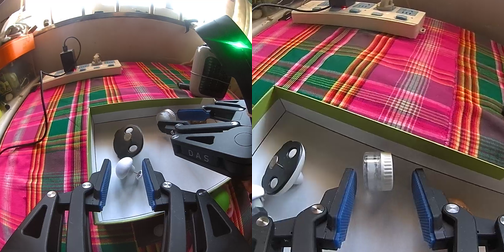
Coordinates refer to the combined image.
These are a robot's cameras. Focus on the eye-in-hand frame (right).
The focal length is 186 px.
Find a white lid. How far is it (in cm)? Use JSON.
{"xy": [387, 171], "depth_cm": 11.0}
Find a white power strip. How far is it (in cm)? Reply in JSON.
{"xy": [360, 17], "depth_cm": 25.7}
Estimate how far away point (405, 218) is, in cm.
11.8
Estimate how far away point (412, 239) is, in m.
0.109
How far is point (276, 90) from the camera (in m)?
0.142
